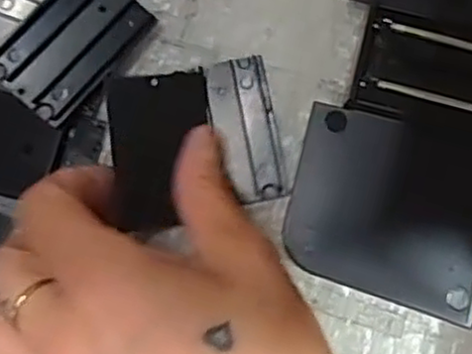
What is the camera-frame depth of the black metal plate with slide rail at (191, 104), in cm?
26.7
